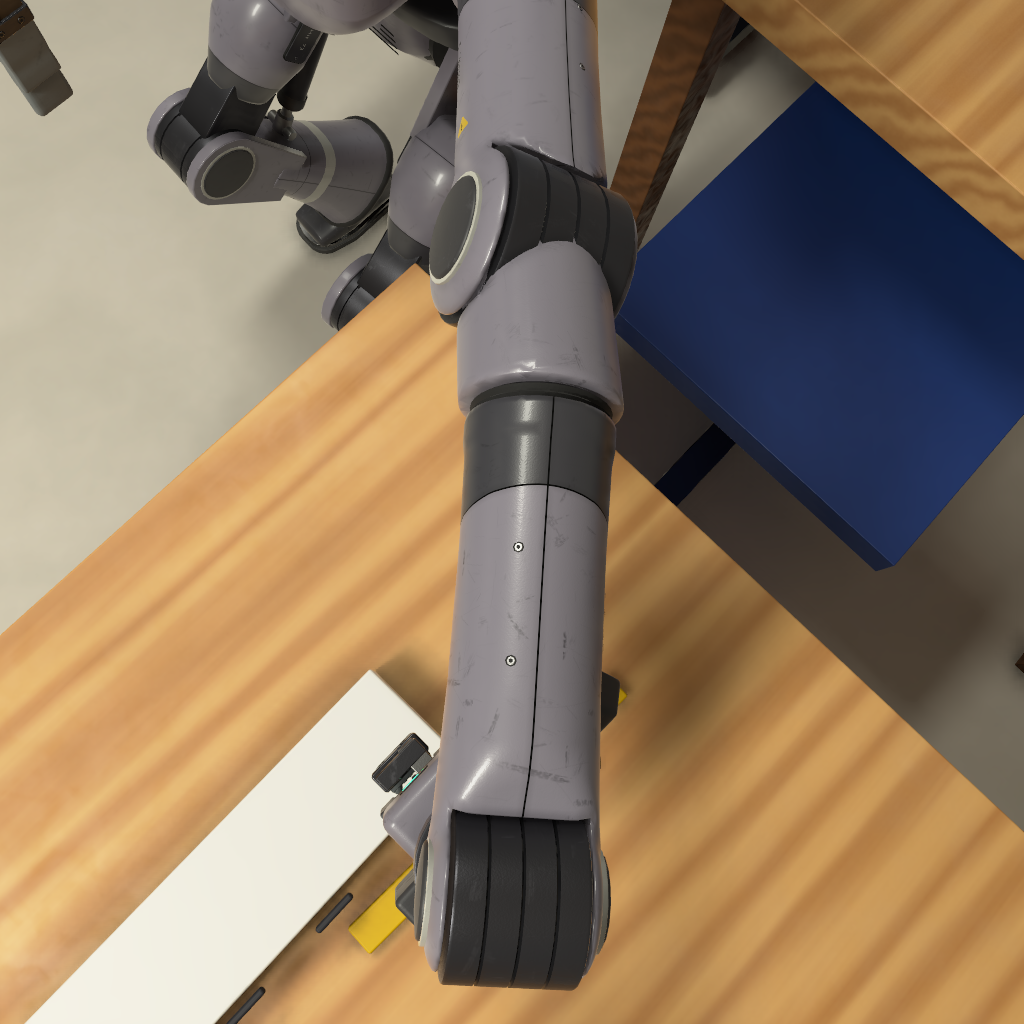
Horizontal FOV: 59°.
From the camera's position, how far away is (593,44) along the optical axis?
18.94 inches

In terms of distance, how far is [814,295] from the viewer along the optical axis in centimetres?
107.1

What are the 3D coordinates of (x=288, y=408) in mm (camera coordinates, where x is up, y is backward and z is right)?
(83, -719, -178)

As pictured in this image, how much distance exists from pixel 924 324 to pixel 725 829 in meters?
0.69

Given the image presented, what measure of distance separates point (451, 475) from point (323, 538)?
4.39 inches

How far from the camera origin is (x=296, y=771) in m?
0.63

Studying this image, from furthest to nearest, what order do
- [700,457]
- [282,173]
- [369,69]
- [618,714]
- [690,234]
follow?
[369,69] > [700,457] > [282,173] > [690,234] > [618,714]

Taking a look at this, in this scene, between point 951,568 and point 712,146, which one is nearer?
point 951,568

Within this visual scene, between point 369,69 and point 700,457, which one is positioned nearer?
point 700,457

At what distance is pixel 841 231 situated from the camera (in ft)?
3.58

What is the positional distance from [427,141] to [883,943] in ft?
2.91

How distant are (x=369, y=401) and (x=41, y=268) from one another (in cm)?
110.4

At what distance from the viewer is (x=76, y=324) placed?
1.51 metres

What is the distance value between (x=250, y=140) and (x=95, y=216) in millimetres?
543

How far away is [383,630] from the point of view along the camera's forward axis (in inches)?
27.11

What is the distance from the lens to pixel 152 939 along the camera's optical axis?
1.960ft

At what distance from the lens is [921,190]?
1.11 metres

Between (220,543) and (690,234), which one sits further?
(690,234)

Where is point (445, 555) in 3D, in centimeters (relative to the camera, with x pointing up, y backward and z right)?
(-3.4, -70.4, -5.2)

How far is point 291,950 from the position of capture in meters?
0.64

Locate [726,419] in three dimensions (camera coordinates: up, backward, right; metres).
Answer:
(0.107, -1.044, 0.248)

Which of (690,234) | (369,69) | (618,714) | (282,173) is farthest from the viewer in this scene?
(369,69)

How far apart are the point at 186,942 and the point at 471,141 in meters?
0.53
